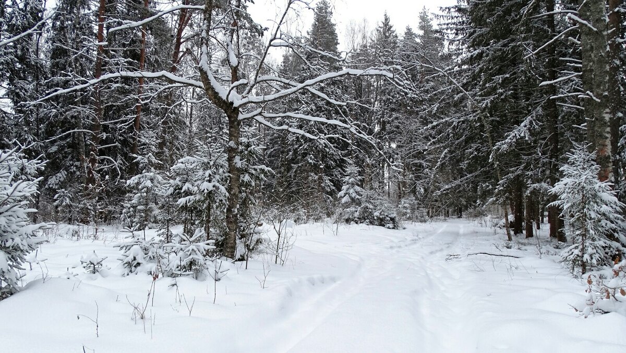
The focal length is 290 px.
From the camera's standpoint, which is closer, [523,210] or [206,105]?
[206,105]

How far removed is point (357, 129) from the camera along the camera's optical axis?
5.14 metres

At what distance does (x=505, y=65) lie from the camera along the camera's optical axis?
10656mm

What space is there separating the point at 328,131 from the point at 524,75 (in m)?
9.60

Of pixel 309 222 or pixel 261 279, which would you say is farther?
pixel 309 222

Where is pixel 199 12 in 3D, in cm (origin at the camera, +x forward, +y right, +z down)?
(579, -228, -329)

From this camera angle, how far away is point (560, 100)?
368 inches

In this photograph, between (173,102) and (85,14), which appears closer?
(85,14)

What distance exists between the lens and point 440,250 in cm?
913

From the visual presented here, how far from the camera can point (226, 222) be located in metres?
4.79

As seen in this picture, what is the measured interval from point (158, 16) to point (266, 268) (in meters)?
4.06

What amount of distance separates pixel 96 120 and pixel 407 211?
18175mm

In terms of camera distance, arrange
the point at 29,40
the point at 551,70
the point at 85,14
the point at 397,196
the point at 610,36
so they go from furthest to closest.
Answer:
the point at 397,196, the point at 29,40, the point at 551,70, the point at 85,14, the point at 610,36

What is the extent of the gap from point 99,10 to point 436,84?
18.0 m

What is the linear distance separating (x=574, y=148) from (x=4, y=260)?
1381 cm

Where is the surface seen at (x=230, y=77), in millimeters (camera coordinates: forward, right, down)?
(5742, -1645, -1978)

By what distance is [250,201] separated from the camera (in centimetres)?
539

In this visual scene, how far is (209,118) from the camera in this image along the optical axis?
23.2ft

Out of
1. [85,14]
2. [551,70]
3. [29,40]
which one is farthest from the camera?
[29,40]

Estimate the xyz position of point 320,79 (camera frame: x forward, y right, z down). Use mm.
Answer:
(4098, 100, -1382)

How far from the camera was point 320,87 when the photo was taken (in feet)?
51.0

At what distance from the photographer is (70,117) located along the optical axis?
12.9 m

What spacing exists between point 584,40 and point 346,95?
10339 millimetres
